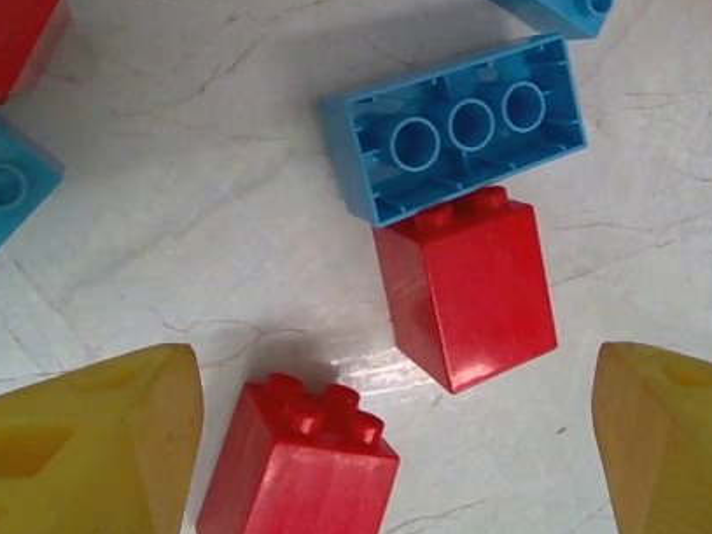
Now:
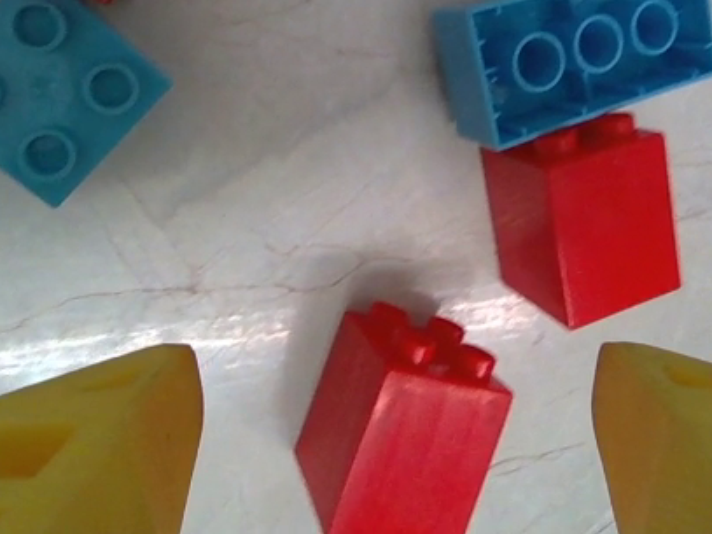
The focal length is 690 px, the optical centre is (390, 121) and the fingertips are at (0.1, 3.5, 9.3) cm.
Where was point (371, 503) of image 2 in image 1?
out of view
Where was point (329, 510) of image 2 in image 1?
out of view
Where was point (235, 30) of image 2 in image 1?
[131, 121]
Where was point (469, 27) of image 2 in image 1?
[347, 115]
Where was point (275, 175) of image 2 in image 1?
[173, 255]
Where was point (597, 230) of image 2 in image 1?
[474, 298]
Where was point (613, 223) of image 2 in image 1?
[488, 291]
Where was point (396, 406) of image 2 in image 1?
[283, 477]
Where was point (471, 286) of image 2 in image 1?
[368, 352]
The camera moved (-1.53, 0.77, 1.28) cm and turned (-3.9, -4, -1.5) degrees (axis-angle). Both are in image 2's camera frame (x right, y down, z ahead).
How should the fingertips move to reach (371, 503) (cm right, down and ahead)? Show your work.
In image 1: out of view, so can't triangulate
Depth by eye ≈ 14.0 cm
Right of the camera = (x - centre x) × depth / focal length = (371 - 390) × 14.0 / 690 = -0.4 cm
Down from the camera = (y - centre y) × depth / focal length = (503 - 121) × 14.0 / 690 = 7.8 cm
Offset = (right, down, depth) - fingertips = (-0.4, 7.8, 14.0) - (0.1, 3.5, 9.3) = (-0.5, 4.3, 4.7) cm
Would closing now pinch that exact spot? no
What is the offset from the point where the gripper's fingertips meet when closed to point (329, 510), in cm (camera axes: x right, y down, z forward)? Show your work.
In image 1: out of view, so can't triangulate
Depth by eye ≈ 14.0 cm
Right of the camera = (x - centre x) × depth / focal length = (329 - 390) × 14.0 / 690 = -1.2 cm
Down from the camera = (y - centre y) × depth / focal length = (510 - 121) × 14.0 / 690 = 7.9 cm
Offset = (right, down, depth) - fingertips = (-1.2, 7.9, 14.0) - (0.1, 3.5, 9.3) = (-1.3, 4.4, 4.7) cm
Would closing now pinch that exact spot? no
